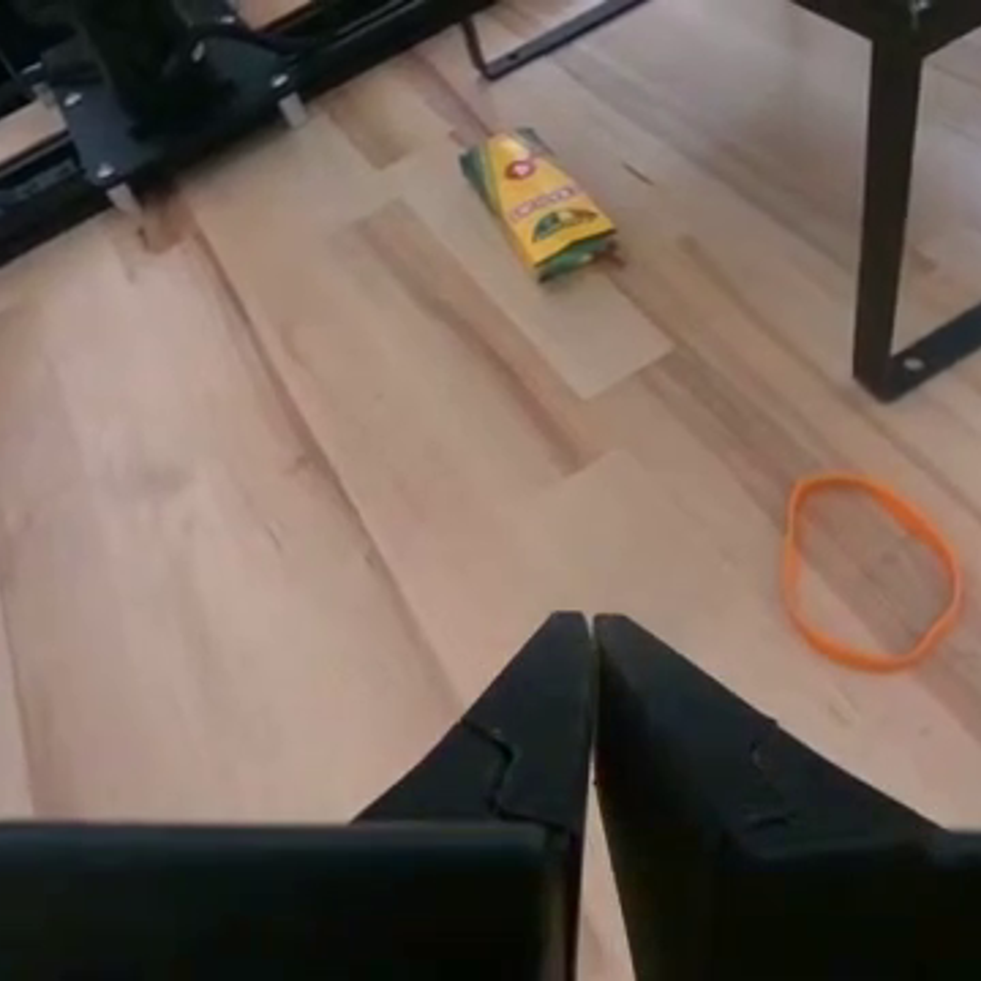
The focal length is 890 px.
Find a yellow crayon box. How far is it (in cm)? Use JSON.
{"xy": [557, 222], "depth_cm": 37.0}
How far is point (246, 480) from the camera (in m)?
0.35
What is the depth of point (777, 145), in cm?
38.9
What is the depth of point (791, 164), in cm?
37.9
